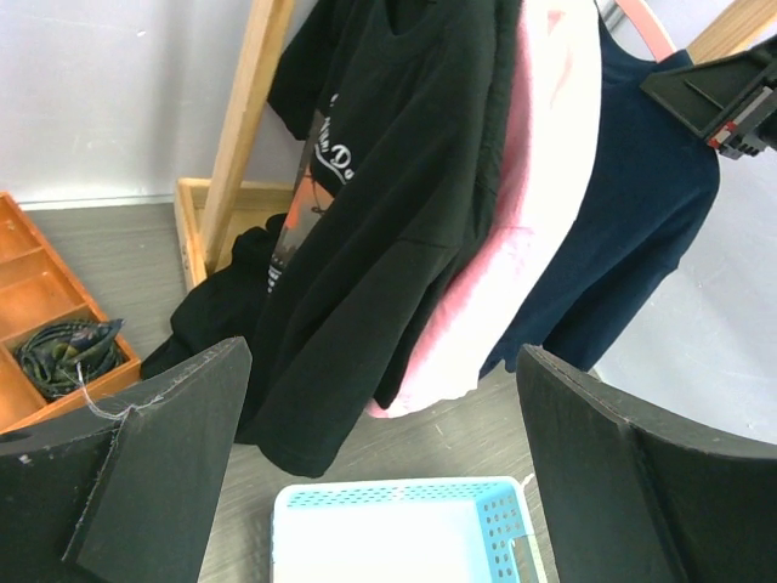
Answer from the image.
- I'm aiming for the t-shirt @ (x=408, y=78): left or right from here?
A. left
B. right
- B. right
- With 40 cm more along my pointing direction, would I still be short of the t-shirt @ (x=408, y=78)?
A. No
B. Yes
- A. No
